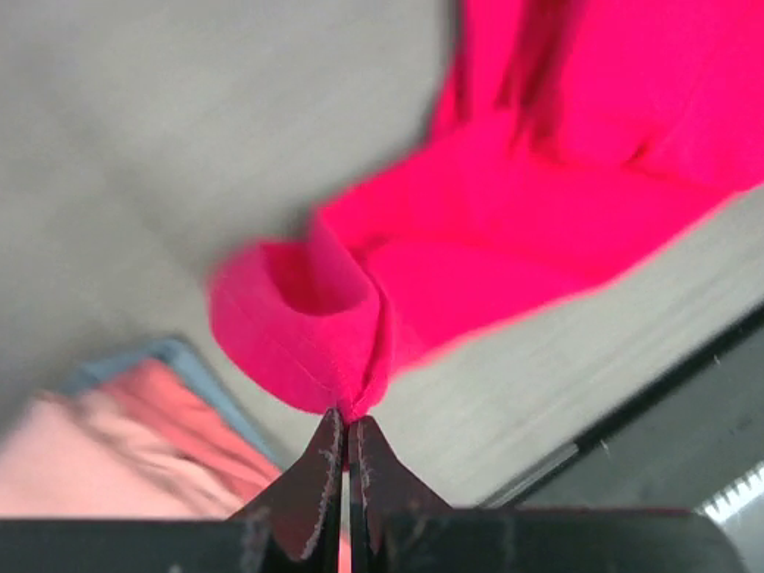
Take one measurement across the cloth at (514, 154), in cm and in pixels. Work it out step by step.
Physical size ~ 16.9 cm
Edges: (453, 61), (599, 285)
Size in pixels = sqrt((599 - 453)**2 + (285 - 61)**2) = 267 px
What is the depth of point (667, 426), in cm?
43.7
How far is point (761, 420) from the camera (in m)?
0.450
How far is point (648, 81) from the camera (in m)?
0.331
